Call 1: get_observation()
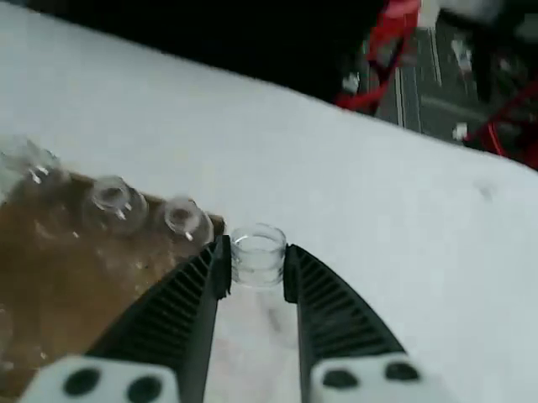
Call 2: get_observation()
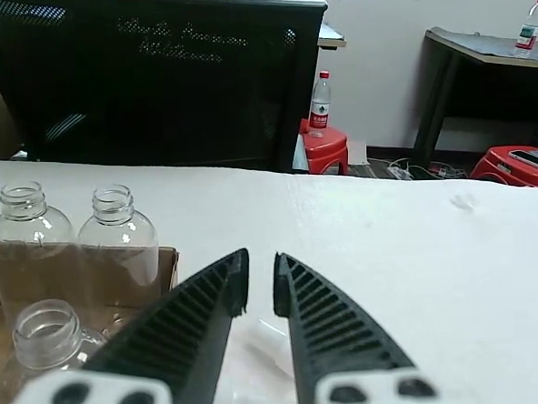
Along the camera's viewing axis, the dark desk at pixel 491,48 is 71.1 inches out.
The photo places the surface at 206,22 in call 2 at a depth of 20.6 inches.
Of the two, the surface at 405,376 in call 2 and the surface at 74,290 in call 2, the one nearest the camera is the surface at 405,376 in call 2.
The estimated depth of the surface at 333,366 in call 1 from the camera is 3.1 inches.
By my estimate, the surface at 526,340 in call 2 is 12.3 inches from the camera.
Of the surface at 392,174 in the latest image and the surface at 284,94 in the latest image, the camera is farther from the surface at 392,174 in the latest image.
